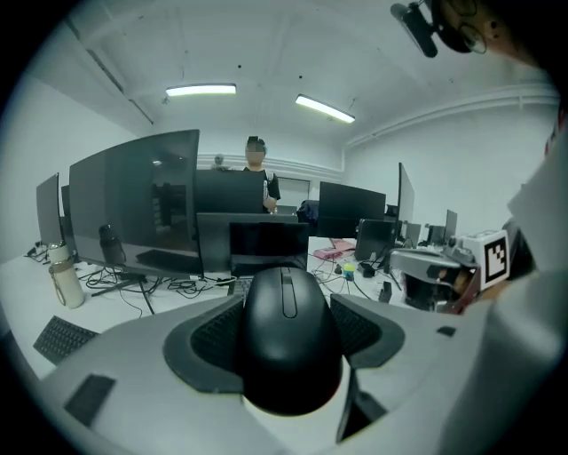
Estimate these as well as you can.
Distance (the surface at (374, 134), the surface at (348, 275)) (feet): 10.8
the surface at (207, 155)–the mouse @ (289, 337) distance (feet): 11.5
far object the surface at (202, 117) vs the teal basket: not in this picture
